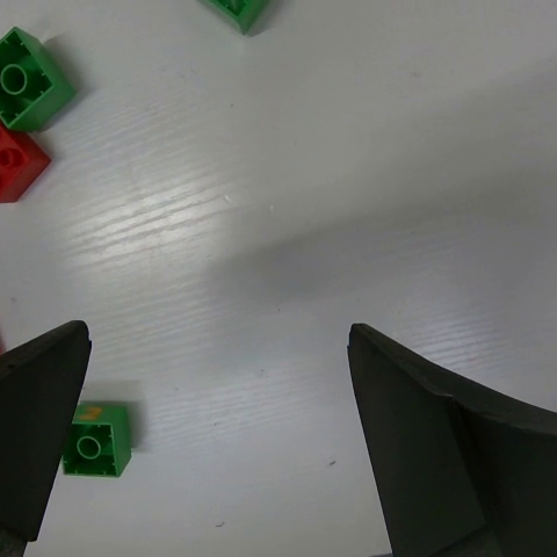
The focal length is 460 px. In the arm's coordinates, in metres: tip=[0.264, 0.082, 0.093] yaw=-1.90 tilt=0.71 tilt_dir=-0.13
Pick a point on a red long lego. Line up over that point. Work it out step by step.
Red long lego: pixel (0, 159)
Going straight down, the gripper lands at: (252, 285)
Error right in the picture: about -0.117 m
Error up in the picture: about 0.062 m
Picture right, in the arm's axes = (cos(yaw), sin(yaw)) = (cos(-1.90), sin(-1.90)) = (-0.323, -0.946)
Picture up, in the arm's axes = (-sin(yaw), cos(yaw)) = (0.946, -0.323)
Move = error right * picture right + error up * picture up = -0.117 * (-0.323, -0.946) + 0.062 * (0.946, -0.323) = (0.096, 0.091) m
Target = tip + move = (0.264, 0.082) + (0.096, 0.091) = (0.360, 0.173) m
Distance to move = sqrt(0.096^2 + 0.091^2) = 0.132 m
Lined up to begin with (within 0.02 m)? 0.132 >= 0.02, so no
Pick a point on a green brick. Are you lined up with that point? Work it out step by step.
Green brick: pixel (19, 78)
Going straight down, the gripper lands at: (252, 285)
Error right in the picture: about -0.108 m
Error up in the picture: about 0.099 m
Picture right, in the arm's axes = (cos(yaw), sin(yaw)) = (cos(-1.90), sin(-1.90)) = (-0.323, -0.946)
Picture up, in the arm's axes = (-sin(yaw), cos(yaw)) = (0.946, -0.323)
Move = error right * picture right + error up * picture up = -0.108 * (-0.323, -0.946) + 0.099 * (0.946, -0.323) = (0.129, 0.070) m
Target = tip + move = (0.264, 0.082) + (0.129, 0.070) = (0.393, 0.152) m
Distance to move = sqrt(0.129^2 + 0.070^2) = 0.147 m
Lined up (within 0.02 m)? 0.147 >= 0.02, so no
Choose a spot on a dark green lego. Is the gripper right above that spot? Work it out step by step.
Dark green lego: pixel (238, 16)
Going straight down, the gripper lands at: (252, 285)
Error right in the picture: about -0.003 m
Error up in the picture: about 0.117 m
Picture right, in the arm's axes = (cos(yaw), sin(yaw)) = (cos(-1.90), sin(-1.90)) = (-0.323, -0.946)
Picture up, in the arm's axes = (-sin(yaw), cos(yaw)) = (0.946, -0.323)
Move = error right * picture right + error up * picture up = -0.003 * (-0.323, -0.946) + 0.117 * (0.946, -0.323) = (0.112, -0.035) m
Target = tip + move = (0.264, 0.082) + (0.112, -0.035) = (0.376, 0.047) m
Distance to move = sqrt(0.112^2 + (-0.035)^2) = 0.117 m
Lined up (within 0.02 m)? 0.117 >= 0.02, so no
